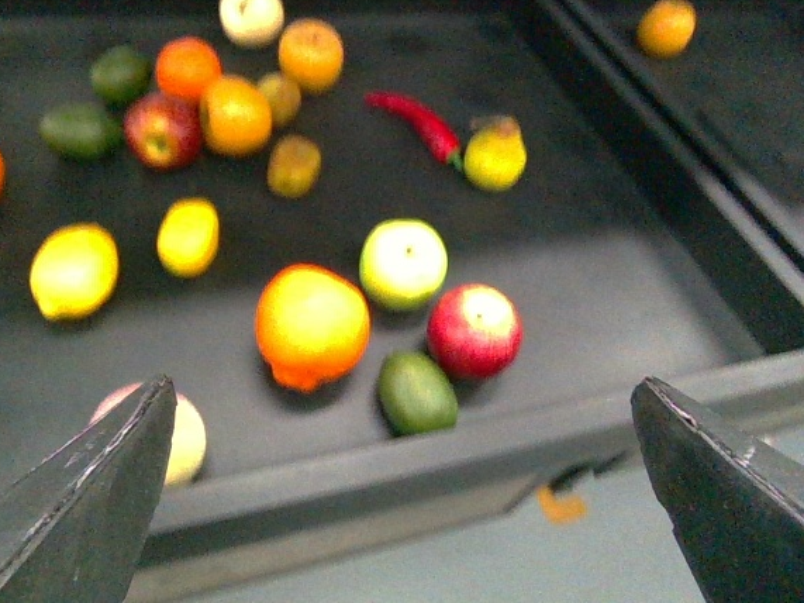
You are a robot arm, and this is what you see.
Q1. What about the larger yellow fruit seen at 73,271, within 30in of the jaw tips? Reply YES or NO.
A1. YES

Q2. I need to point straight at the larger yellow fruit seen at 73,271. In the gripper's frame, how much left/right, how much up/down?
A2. 9.6in to the left, then 6.5in down

